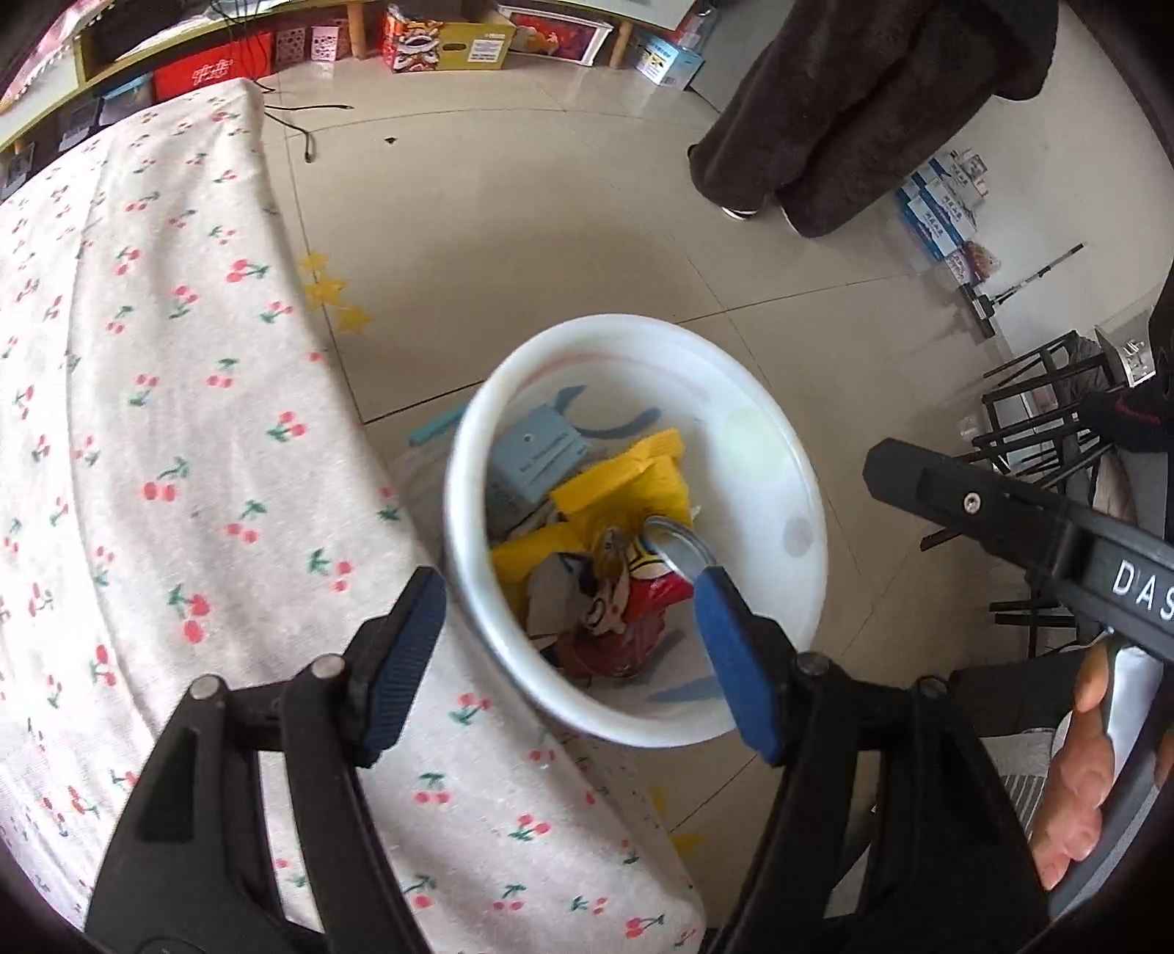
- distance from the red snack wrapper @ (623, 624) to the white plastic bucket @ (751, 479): 4.3 inches
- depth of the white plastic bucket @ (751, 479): 9.6 inches
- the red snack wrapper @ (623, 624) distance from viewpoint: 8.9 inches
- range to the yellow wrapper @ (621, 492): 8.5 inches
